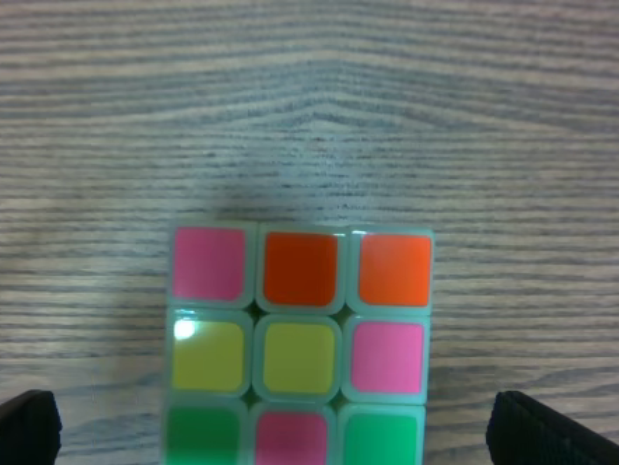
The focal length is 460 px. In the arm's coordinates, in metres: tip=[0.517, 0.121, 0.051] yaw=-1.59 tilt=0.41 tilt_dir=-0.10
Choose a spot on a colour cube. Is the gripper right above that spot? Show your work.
Colour cube: at (300, 336)
Spot straight below the gripper: (265, 417)
Error right in the image ≈ 0.007 m
Error up in the image ≈ 0.017 m
Image right, in the arm's axes = (cos(yaw), sin(yaw)) = (cos(-1.59), sin(-1.59)) = (-0.019, -1.000)
Image up, in the arm's axes = (-sin(yaw), cos(yaw)) = (1.000, -0.019)
Move = error right × image right + error up × image up = 0.007 × (-0.019, -1.000) + 0.017 × (1.000, -0.019) = (0.017, -0.007) m
New position = tip + move = (0.517, 0.121) + (0.017, -0.007) = (0.534, 0.114) m
Length of the move = √(0.017² + (-0.007)²) = 0.018 m
Lined up (within 0.02 m)? 0.018 < 0.02, so yes
